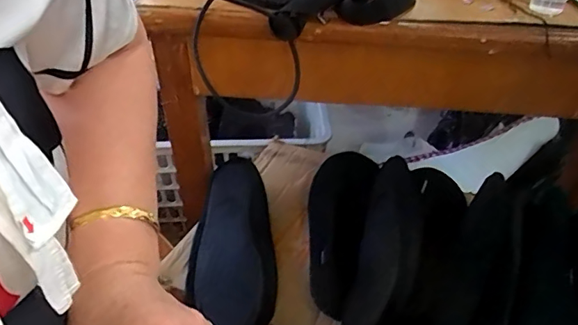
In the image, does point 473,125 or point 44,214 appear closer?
point 44,214

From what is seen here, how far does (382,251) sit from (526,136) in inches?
28.20

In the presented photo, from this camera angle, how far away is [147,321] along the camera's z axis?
0.25 metres

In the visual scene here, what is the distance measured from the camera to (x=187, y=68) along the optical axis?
0.59 meters

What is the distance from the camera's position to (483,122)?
44.24 inches

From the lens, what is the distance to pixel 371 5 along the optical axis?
0.52m

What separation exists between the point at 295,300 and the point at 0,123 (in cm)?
46.1

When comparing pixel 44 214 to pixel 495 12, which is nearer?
pixel 44 214

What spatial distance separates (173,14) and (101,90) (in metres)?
0.23

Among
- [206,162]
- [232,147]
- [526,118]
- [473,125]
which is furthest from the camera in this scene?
[473,125]

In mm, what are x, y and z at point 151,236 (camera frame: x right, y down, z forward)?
(-94, 51, 330)

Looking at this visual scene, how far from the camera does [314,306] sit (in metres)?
0.57

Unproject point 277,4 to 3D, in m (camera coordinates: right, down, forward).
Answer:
(-0.012, -0.172, 0.513)

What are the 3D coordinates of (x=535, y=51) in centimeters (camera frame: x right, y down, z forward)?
(26.8, -12.0, 49.5)

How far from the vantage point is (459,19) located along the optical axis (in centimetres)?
51.2

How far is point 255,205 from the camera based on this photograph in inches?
24.86

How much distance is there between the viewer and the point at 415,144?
115.1 centimetres

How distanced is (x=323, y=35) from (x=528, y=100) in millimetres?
247

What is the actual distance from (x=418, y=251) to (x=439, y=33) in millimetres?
242

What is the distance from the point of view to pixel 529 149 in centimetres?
109.4

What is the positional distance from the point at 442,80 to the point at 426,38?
0.06 meters

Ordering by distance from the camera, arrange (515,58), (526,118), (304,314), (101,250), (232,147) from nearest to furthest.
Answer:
1. (101,250)
2. (515,58)
3. (304,314)
4. (232,147)
5. (526,118)

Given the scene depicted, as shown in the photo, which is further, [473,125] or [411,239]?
[473,125]
